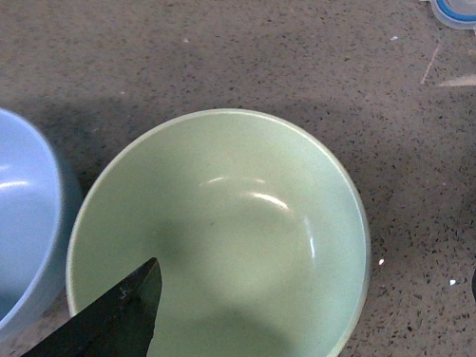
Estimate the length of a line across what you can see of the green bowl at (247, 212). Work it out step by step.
Real size ≈ 12.4 cm
Opposite edges: (67, 258), (369, 258)
Size in the image = 369 - 67 = 302 px
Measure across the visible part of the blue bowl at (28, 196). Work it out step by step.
Real size ≈ 9.6 cm
Opposite edges: (28, 122), (28, 324)
Size in the image = 324 - 122 = 202 px
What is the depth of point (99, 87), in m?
0.253
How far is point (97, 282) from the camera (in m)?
0.168
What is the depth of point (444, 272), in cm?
19.6
